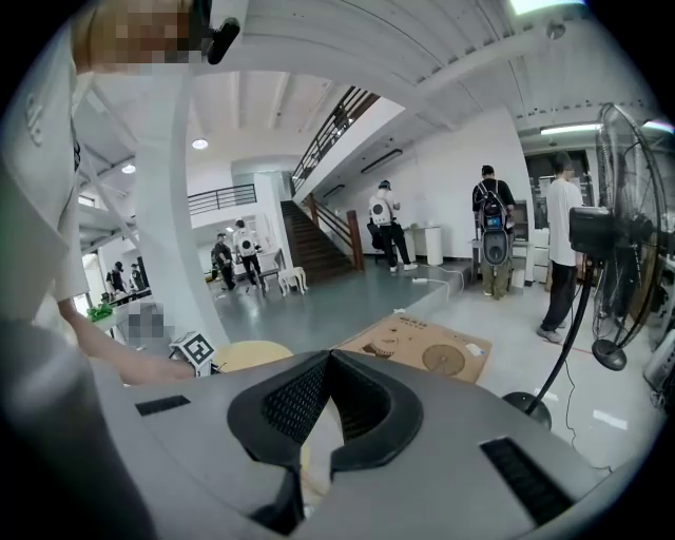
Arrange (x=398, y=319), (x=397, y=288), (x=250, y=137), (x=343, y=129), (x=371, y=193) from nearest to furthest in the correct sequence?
(x=398, y=319) < (x=397, y=288) < (x=343, y=129) < (x=371, y=193) < (x=250, y=137)

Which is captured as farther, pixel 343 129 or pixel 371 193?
pixel 371 193

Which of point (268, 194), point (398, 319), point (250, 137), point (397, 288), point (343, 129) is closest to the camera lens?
point (398, 319)

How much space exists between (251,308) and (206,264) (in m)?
4.256

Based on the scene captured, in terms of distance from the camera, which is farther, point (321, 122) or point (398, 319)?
point (321, 122)

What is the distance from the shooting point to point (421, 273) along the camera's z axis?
97.15 inches

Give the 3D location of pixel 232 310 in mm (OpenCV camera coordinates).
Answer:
(-1708, 673, 2301)

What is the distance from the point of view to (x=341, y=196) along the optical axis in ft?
17.583

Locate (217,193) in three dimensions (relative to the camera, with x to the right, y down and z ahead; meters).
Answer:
(-4.388, -2.830, 4.739)

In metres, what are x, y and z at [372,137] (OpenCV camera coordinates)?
(0.620, -2.245, 2.197)

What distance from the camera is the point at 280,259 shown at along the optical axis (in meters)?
2.919

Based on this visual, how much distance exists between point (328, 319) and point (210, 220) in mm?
5569

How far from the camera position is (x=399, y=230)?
2.780 metres

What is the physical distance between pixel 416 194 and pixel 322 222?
291.6 cm

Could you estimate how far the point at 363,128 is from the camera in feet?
7.088

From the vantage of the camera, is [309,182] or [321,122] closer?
[309,182]

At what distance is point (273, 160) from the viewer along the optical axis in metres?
5.660

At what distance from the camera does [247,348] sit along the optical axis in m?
0.598

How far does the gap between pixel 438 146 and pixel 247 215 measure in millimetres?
5745

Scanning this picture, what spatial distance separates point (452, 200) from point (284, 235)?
326.0 centimetres

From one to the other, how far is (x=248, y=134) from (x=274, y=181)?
5.035 meters

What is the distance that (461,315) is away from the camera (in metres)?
1.572

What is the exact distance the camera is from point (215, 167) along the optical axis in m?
4.482
